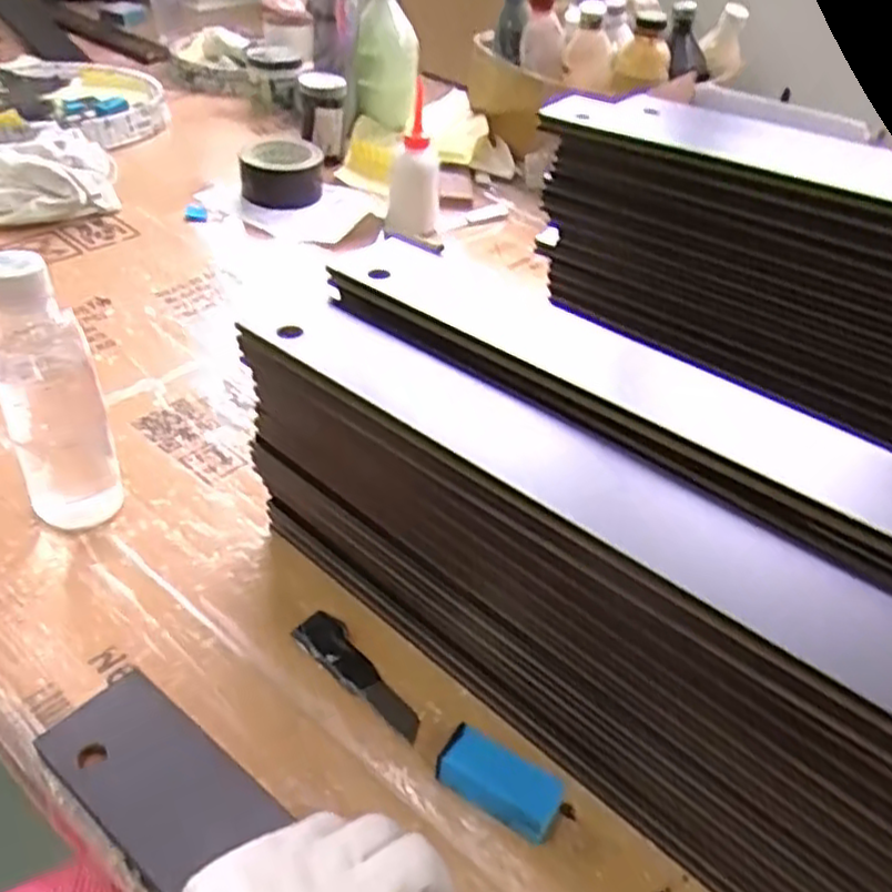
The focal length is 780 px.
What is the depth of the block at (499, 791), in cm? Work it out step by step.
Edge pixels: (445, 745), (557, 817)
True size across the line of sight ≈ 7.0 cm
Size in pixels = √((557 − 445)² + (817 − 745)²) = 133 px
Depth = focal length × true size ÷ size in pixels = 780 × 7.0 ÷ 133 = 41.1 cm
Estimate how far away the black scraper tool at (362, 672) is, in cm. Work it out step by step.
Edge pixels: (304, 619), (419, 729)
True size across the line of sight ≈ 9.4 cm
Size in pixels = √((419 − 304)² + (729 − 619)²) = 159 px
Depth = focal length × true size ÷ size in pixels = 780 × 9.4 ÷ 159 = 46.1 cm
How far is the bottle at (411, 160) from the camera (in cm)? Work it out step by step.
Edge pixels: (421, 77), (399, 235)
True size across the line of sight ≈ 17.6 cm
Size in pixels = √((421 − 399)² + (235 − 77)²) = 160 px
Depth = focal length × true size ÷ size in pixels = 780 × 17.6 ÷ 160 = 85.8 cm
